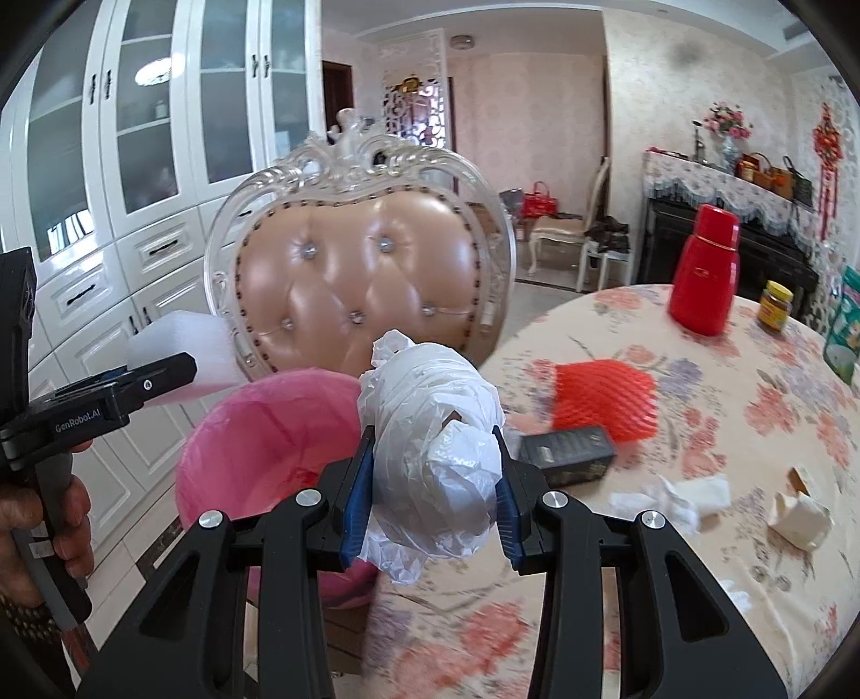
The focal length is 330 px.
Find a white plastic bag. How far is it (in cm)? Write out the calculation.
Location: (434, 413)
Opposite edges: (375, 457), (500, 455)
Span in pixels = sqrt((500 - 375)^2 + (457 - 455)^2) = 125 px
Real span: about 3.9 cm
Depth = focal length * real span / span in pixels = 330 * 3.9 / 125 = 10.3 cm
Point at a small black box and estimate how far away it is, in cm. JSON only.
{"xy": [571, 457], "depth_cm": 25.2}
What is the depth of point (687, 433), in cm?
29.8
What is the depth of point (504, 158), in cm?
340.9
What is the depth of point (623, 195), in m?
2.020
